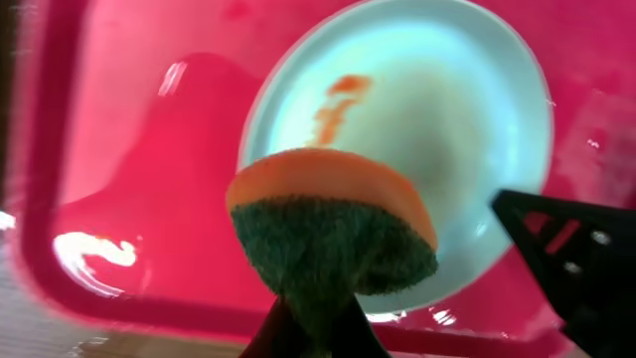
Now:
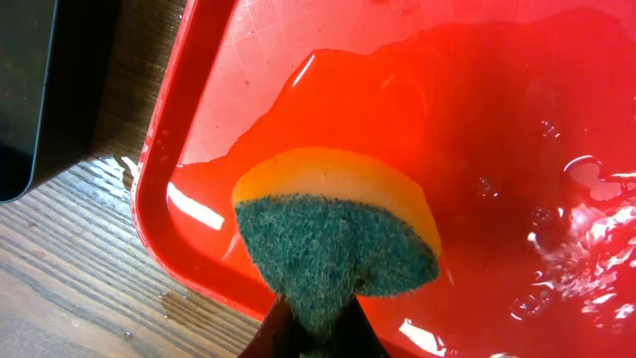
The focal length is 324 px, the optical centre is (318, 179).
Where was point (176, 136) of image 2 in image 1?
[49, 177]
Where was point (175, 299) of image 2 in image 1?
[91, 350]
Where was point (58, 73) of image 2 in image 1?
out of view
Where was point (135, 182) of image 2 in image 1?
[8, 237]
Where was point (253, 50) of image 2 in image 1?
[118, 73]
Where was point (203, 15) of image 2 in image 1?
[48, 44]
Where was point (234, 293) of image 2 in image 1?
[158, 321]
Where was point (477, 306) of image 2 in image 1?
hidden
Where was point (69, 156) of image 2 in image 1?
out of view
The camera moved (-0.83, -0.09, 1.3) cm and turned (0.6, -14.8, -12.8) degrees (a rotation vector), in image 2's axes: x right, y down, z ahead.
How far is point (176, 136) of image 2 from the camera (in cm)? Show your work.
Same point in image 1: (49, 177)
Lens distortion: small
Without the rotation = (49, 177) rotated by (-0.6, 14.8, 12.8) degrees = (173, 138)
Disparity in x = 173 - 176 = -3 px, too small to triangulate
Depth by eye ~ 16.7 cm
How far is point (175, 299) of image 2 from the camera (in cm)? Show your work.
Same point in image 1: (91, 350)
Lens distortion: small
Without the rotation = (91, 350) rotated by (-0.6, 14.8, 12.8) degrees = (171, 292)
Disparity in y = 292 - 299 = -7 px, too small to triangulate
Depth by eye ~ 21.2 cm
